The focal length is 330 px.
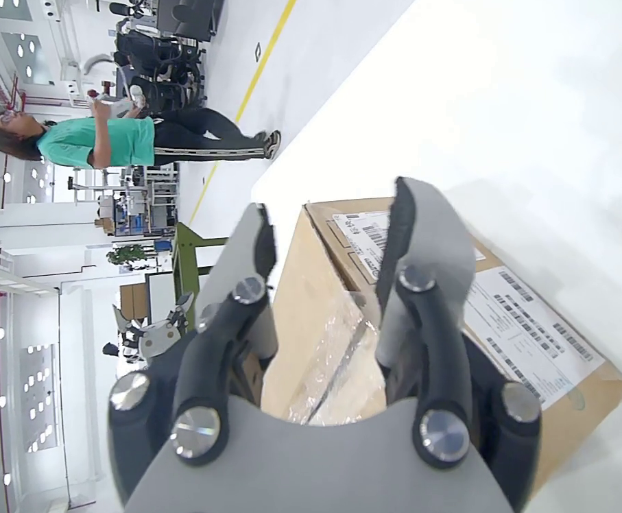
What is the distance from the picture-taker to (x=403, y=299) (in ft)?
0.275

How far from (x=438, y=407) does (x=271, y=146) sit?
7.999 feet

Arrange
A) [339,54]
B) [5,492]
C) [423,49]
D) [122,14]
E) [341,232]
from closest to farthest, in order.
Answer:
[341,232] < [423,49] < [339,54] < [122,14] < [5,492]

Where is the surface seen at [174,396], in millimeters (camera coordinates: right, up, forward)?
(-28, -28, 71)

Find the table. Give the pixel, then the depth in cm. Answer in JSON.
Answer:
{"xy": [590, 65], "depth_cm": 19.7}

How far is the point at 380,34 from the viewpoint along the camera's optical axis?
3.872ft

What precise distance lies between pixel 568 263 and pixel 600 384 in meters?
0.089

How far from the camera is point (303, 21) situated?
1729 millimetres

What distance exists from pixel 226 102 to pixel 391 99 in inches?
136.85

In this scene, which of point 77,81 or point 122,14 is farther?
point 77,81

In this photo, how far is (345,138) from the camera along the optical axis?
484 mm

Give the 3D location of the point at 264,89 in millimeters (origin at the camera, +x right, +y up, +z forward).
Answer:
(-385, 1281, 2376)

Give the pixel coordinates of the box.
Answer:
(324,333)

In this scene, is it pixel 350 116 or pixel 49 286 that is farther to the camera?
pixel 49 286

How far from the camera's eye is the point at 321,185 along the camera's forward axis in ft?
1.877

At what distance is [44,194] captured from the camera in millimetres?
6137

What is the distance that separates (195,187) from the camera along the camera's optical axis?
5052 millimetres

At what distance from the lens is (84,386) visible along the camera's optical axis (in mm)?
6246

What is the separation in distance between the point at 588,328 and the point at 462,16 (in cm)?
30.2
